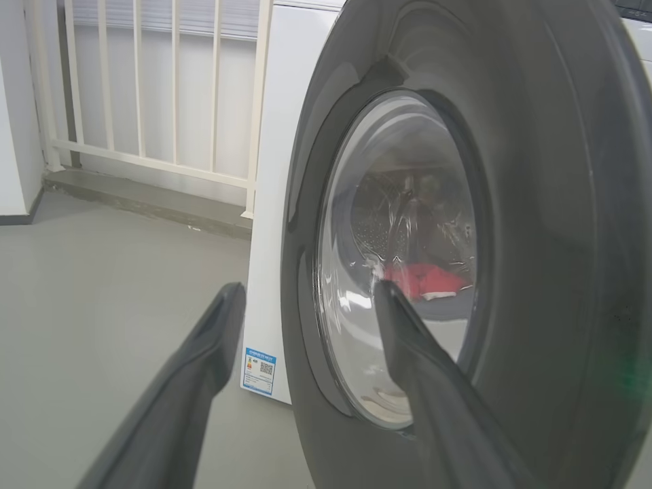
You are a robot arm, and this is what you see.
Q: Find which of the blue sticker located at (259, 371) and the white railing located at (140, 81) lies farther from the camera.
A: Farther: the white railing
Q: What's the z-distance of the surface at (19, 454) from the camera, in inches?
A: It's about 19.7 in away.
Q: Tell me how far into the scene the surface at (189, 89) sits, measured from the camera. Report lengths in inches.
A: Around 50.8 in.
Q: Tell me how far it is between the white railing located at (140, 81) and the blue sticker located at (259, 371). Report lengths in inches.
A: 50.1 in
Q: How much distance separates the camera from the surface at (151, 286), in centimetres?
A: The surface at (151, 286) sits about 104.9 cm away.
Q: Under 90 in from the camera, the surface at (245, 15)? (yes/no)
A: Yes
